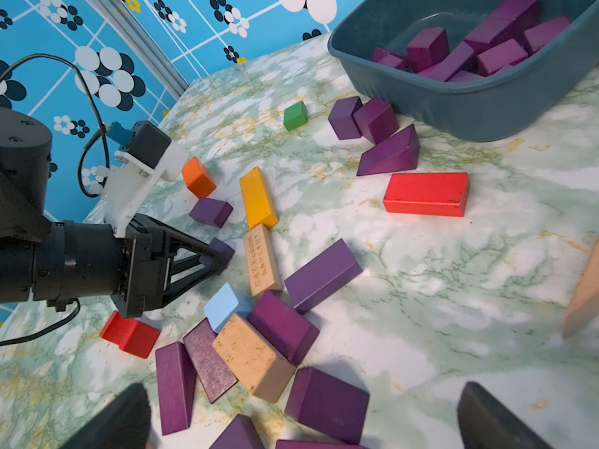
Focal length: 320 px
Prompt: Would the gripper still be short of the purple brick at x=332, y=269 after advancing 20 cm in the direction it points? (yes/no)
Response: no

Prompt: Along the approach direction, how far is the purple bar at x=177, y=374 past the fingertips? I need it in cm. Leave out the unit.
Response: 11.8

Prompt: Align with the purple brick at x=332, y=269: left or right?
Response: right

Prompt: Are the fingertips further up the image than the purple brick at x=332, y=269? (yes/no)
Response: no

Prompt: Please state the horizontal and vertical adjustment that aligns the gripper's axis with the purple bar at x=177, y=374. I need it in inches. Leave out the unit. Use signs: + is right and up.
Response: (-3.9, -5.4)

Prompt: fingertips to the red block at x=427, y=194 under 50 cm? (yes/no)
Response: yes

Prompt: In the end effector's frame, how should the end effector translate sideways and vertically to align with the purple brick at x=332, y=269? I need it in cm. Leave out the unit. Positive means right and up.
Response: (2.8, -5.7)

